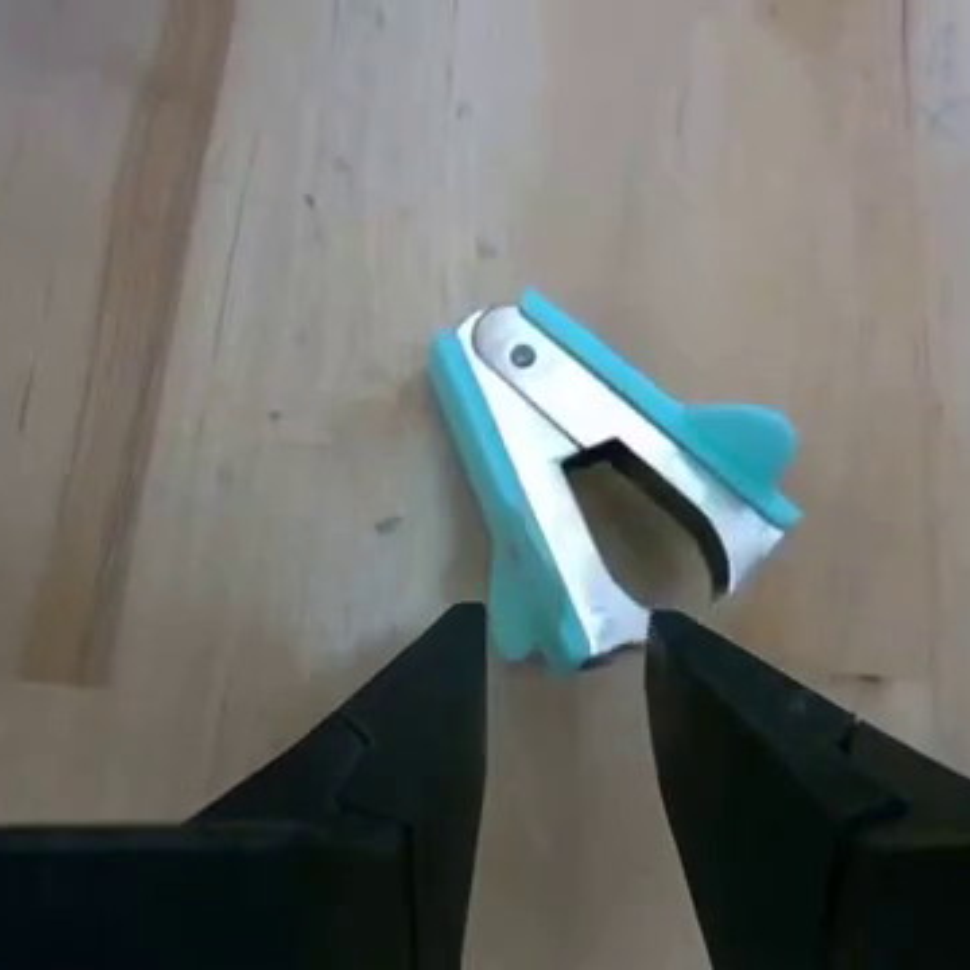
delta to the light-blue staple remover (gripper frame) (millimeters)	left by 2, then up by 25, then forward by 23
